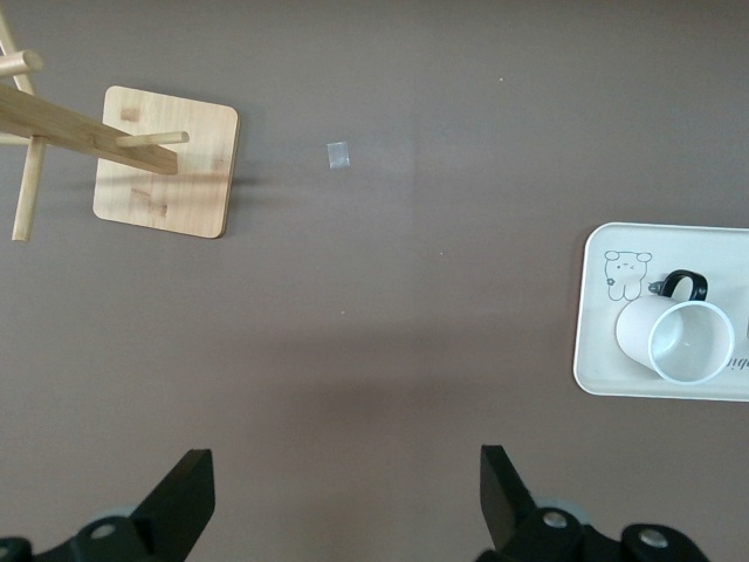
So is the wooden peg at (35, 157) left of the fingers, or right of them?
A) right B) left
B)
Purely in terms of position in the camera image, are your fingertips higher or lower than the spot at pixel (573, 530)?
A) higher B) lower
A)
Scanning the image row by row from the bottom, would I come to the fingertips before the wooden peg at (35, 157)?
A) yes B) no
A)
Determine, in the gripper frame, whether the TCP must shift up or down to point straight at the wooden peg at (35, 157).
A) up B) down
A)
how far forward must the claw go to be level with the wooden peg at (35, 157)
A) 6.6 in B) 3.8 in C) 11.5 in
A)
